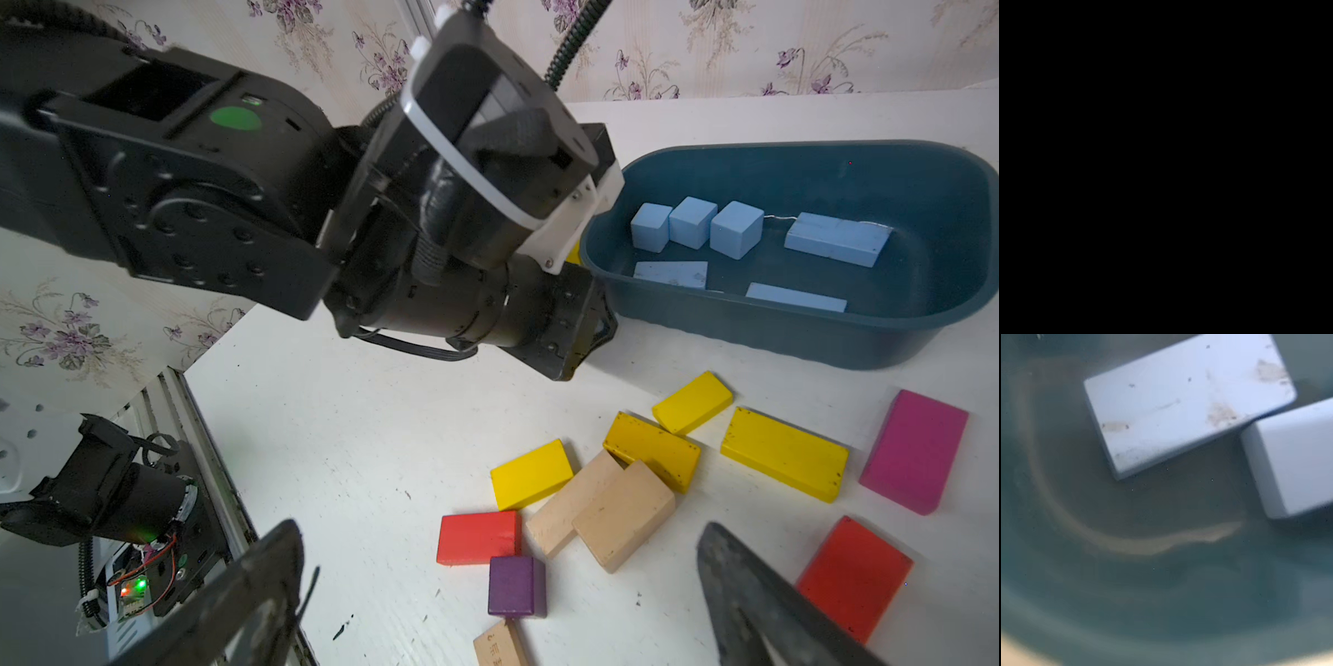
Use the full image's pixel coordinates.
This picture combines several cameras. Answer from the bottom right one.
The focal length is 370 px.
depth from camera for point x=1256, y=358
The depth is 4.7 in.
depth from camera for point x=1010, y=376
The depth is 4.5 in.
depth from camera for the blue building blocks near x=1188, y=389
The depth is 4.5 in.
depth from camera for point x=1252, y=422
The depth is 4.9 in.
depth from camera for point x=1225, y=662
The depth is 2.3 in.
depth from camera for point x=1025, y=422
The depth is 4.6 in.
